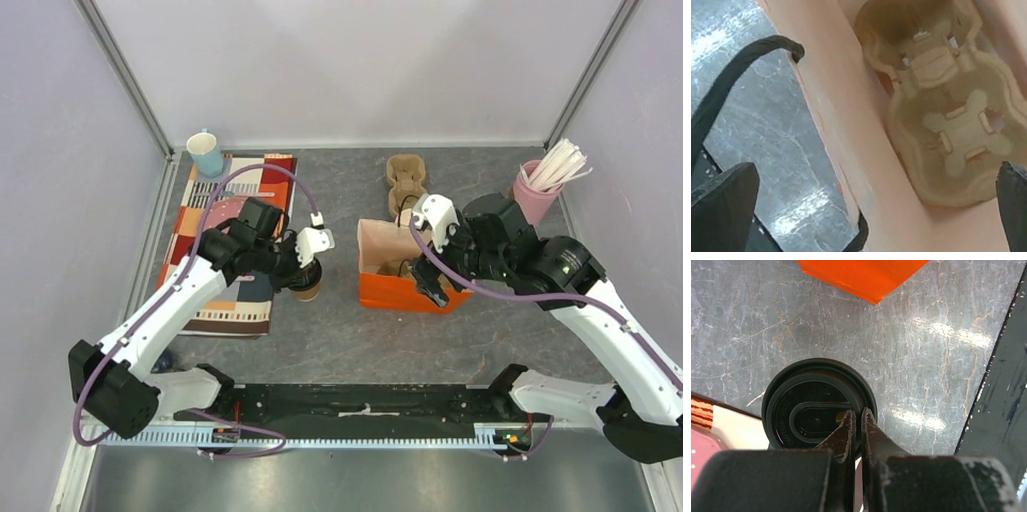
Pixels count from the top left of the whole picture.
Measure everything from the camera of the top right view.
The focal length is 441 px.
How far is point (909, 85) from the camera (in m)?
0.340
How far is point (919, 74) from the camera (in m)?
0.335
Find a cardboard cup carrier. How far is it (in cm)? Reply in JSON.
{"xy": [946, 94], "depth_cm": 34.5}
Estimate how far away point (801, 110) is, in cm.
42.4
